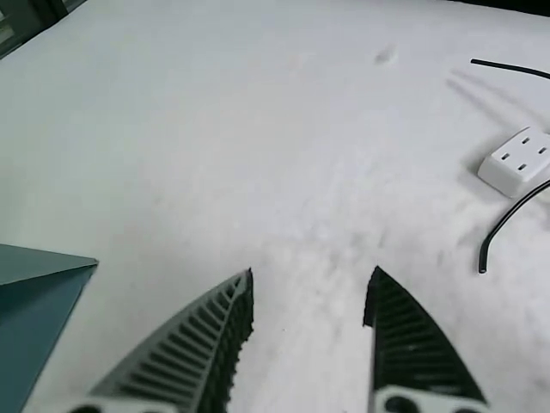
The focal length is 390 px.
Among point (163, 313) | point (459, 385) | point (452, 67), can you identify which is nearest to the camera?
point (459, 385)

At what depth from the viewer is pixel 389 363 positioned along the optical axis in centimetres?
8.6

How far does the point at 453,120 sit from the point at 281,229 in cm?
15.9

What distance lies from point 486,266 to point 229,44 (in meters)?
0.293

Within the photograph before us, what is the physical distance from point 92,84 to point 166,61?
0.229 ft

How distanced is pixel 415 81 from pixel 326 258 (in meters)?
0.182

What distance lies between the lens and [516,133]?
26.4cm

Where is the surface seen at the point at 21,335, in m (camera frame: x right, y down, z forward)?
(-0.148, 0.075, 0.225)

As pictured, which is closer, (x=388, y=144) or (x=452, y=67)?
(x=388, y=144)

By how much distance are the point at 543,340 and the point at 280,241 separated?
0.497ft

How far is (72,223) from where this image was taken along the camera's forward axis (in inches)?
10.50

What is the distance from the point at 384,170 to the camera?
273 mm

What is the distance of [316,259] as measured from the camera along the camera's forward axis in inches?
9.36

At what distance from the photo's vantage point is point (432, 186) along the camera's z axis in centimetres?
26.2

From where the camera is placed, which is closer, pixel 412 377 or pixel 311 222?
pixel 412 377

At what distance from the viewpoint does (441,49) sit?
1.131 ft

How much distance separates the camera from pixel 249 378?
0.664ft

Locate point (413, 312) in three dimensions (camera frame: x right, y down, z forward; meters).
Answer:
(0.037, 0.028, 0.104)

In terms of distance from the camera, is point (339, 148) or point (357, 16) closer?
point (339, 148)

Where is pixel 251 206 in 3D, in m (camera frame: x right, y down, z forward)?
(-0.017, 0.000, 0.264)

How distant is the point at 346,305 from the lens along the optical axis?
22.0cm

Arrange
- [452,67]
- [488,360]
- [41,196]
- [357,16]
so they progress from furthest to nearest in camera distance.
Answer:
[357,16] > [452,67] > [41,196] > [488,360]

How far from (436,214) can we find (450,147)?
0.199 ft
